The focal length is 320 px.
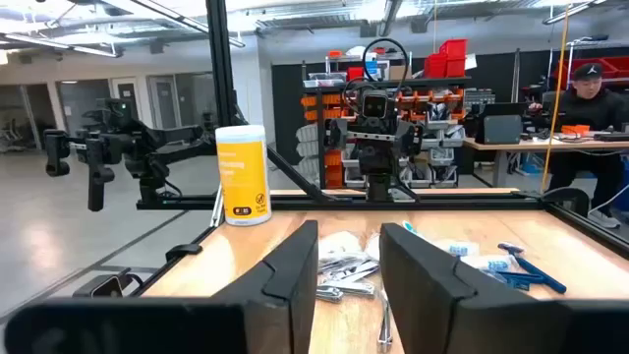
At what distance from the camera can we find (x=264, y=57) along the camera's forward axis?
537.7 cm

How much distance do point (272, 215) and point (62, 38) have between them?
6.021 m

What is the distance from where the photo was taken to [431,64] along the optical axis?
2240 millimetres

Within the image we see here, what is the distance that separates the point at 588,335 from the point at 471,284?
0.092 feet

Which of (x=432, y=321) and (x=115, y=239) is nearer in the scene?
(x=432, y=321)

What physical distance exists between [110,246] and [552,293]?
3.065 meters

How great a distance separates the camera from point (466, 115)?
91.93 inches

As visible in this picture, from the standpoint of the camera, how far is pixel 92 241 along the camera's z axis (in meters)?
2.744

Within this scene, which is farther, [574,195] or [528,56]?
[528,56]

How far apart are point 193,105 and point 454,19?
4.406m

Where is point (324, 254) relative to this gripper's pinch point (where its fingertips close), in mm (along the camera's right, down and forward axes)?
(3, 104, 404)

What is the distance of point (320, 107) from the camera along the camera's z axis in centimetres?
270.7

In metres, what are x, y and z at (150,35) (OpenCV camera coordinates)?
(-2.743, -2.358, 5.221)

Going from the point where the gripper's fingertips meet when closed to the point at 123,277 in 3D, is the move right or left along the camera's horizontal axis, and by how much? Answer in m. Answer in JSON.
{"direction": "left", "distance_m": 0.275}

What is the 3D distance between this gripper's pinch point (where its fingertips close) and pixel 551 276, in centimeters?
48.2

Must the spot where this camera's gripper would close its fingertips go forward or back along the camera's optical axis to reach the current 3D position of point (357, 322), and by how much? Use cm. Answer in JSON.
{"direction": "forward", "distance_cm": 27.0}

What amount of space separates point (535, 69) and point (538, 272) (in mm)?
5158

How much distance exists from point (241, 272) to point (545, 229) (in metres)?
0.573

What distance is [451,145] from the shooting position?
7.138ft

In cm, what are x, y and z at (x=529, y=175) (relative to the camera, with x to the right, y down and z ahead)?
(231.9, -2.9, 343.0)

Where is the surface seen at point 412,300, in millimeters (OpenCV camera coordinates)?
(23, 30, 76)

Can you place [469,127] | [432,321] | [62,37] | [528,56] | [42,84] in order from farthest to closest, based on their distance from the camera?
[42,84]
[62,37]
[528,56]
[469,127]
[432,321]

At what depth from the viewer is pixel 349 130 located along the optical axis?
0.604 m

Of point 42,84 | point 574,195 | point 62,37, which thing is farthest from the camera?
point 42,84

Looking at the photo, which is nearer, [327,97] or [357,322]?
[357,322]

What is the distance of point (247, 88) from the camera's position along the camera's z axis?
5.442 meters

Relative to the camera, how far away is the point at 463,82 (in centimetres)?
212.8
